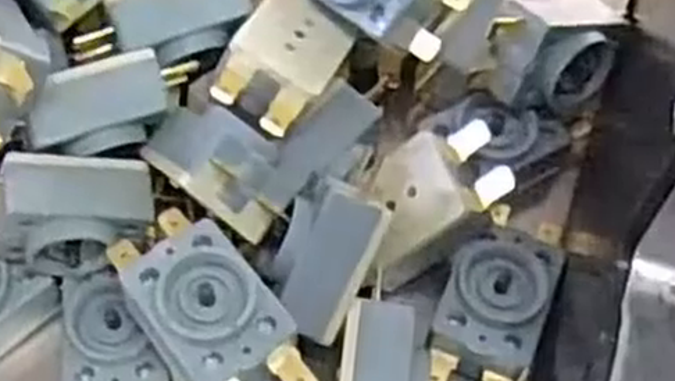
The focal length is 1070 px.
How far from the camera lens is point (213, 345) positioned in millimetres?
236

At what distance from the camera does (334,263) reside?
26.2cm

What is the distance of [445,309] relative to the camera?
0.905ft

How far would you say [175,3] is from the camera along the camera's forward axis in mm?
275

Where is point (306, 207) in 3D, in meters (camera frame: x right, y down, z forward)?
(-0.008, 0.004, 0.262)

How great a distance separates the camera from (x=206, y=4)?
278 mm

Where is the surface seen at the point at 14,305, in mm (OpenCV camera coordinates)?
(-83, 29, 271)

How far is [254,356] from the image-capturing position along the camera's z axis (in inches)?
9.44

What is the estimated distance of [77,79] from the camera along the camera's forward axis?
0.26m

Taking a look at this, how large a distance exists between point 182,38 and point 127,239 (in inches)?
2.16

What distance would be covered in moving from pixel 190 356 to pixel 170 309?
0.50 inches

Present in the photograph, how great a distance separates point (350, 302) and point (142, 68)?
0.08 m

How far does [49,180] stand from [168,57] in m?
0.04

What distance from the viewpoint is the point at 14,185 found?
25.5cm

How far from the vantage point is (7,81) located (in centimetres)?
23.5

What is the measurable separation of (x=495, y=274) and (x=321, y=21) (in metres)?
0.08

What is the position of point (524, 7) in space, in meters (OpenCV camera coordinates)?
(0.049, -0.048, 0.285)
